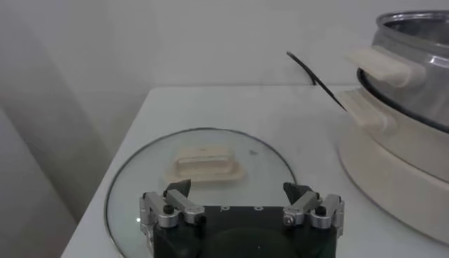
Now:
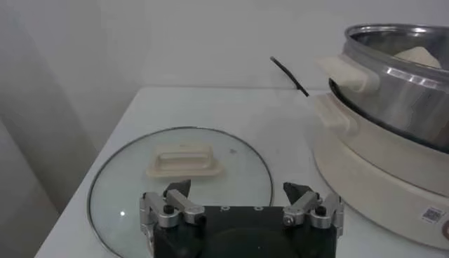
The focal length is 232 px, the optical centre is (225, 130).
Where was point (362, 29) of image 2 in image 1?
[394, 18]
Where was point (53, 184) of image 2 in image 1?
[68, 187]
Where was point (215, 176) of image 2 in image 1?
[236, 180]
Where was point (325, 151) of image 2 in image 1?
[355, 151]
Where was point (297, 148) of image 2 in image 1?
[321, 149]
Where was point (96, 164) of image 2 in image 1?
[112, 169]
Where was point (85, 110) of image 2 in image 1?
[99, 113]
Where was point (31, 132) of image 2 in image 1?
[46, 136]
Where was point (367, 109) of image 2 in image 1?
[408, 105]
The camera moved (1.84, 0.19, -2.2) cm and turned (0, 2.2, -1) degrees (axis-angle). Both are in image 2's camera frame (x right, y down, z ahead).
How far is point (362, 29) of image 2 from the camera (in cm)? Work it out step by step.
In image 1: (394, 18)
Lens distortion: small
Without the rotation = (394, 18) rotated by (0, -2.2, 1) degrees = (383, 24)
Shift in x = 383 - 362 = 21 px
Pixels from centre = 383 - 225 = 158 px
Depth = (focal length * move right - pixels from centre * move ahead) / shift = (232 * 1.84 - 158 * (-2.2)) / 21 = (426.88 - (-347.6)) / 21 = 774.48 / 21 = 36.9 cm
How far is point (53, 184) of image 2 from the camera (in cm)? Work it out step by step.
In image 1: (68, 187)
Lens distortion: small
Without the rotation = (68, 187) rotated by (0, -2.2, 1) degrees = (54, 186)
Shift in y = 186 - 184 = 2 px, too small to triangulate
Depth by eye ~ 82.6 cm
